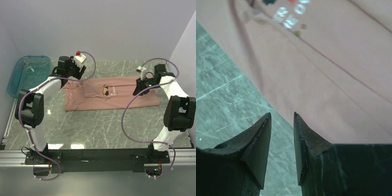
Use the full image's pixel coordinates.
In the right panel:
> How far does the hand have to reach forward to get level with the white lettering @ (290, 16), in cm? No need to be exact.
17 centimeters
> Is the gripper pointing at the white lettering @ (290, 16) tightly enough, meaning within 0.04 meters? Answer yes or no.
Yes
